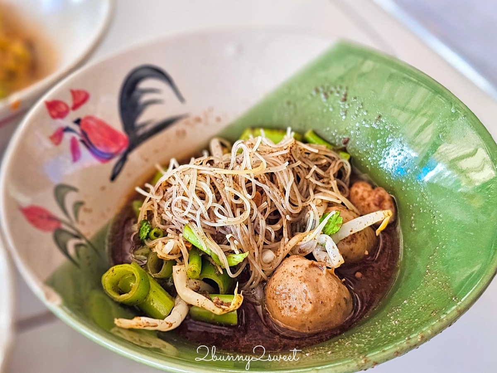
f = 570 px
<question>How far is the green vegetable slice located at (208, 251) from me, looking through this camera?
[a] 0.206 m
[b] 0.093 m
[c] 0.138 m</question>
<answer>a</answer>
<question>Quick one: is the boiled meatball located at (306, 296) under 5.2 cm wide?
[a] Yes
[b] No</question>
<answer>a</answer>
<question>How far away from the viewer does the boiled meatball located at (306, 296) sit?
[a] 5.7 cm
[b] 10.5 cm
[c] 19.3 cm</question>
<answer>c</answer>
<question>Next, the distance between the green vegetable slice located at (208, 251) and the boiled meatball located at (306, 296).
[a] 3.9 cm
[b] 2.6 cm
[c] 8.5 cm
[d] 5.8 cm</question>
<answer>a</answer>
